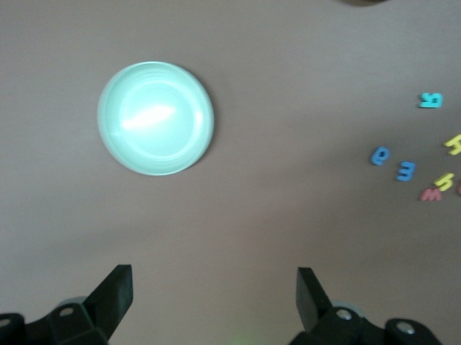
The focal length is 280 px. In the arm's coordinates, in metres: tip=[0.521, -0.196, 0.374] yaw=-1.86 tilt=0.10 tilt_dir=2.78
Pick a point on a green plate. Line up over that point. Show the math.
Green plate: at (155, 118)
Spot straight below the gripper: (228, 171)
Gap right in the picture ≈ -0.131 m
Gap up in the picture ≈ 0.102 m
Picture right, in the arm's axes = (cos(yaw), sin(yaw)) = (cos(-1.86), sin(-1.86)) = (-0.285, -0.958)
Picture up, in the arm's axes = (-sin(yaw), cos(yaw)) = (0.958, -0.285)
Move = gap right × picture right + gap up × picture up = -0.131 × (-0.285, -0.958) + 0.102 × (0.958, -0.285) = (0.135, 0.096) m
New position = tip + move = (0.521, -0.196) + (0.135, 0.096) = (0.656, -0.100) m
Length of the move = √(0.135² + 0.096²) = 0.166 m
Lined up to begin with (within 0.02 m)? 0.166 ≥ 0.02, so no
